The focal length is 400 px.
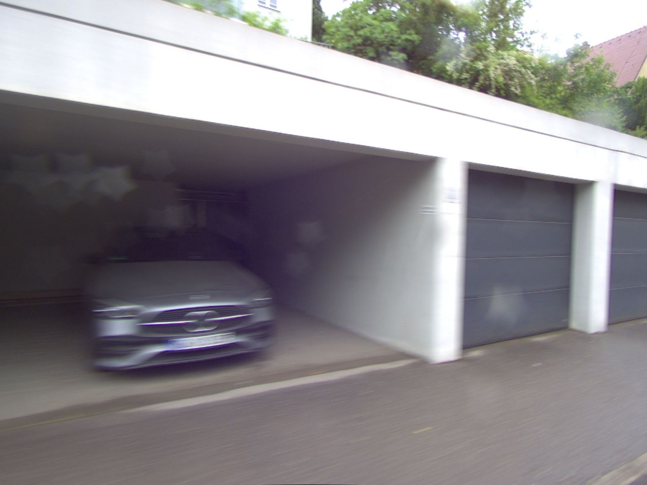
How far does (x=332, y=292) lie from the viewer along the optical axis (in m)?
6.25

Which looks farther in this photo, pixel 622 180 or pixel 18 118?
pixel 622 180

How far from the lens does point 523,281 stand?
19.3 ft

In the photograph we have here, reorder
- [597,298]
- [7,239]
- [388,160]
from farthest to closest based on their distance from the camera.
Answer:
[7,239], [597,298], [388,160]

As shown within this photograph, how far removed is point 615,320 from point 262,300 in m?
6.56

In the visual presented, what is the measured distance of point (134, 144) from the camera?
5078mm

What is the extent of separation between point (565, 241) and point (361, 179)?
355 centimetres

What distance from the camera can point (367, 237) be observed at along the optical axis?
5.46 meters

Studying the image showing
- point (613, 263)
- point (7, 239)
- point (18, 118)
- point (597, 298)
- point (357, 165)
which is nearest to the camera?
point (18, 118)

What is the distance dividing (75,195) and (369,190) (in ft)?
18.3

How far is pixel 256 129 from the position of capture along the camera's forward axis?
3.42 m

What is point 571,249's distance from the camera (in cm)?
647

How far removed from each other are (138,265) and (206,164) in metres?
2.95

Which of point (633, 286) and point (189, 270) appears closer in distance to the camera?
point (189, 270)

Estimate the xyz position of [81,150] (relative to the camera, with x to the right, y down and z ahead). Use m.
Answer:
(-3.36, -1.23, 5.44)

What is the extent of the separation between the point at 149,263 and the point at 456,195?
3.46 m

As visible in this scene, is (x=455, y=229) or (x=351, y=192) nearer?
(x=455, y=229)

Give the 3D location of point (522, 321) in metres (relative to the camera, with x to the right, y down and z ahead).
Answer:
(2.89, 1.11, 5.87)

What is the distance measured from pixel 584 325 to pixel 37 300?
9.23m

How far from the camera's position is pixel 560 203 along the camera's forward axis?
6343 millimetres

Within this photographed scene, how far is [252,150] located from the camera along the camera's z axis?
212 inches

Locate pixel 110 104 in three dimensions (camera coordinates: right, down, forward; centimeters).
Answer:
(-151, -94, 278)

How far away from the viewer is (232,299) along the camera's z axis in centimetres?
379
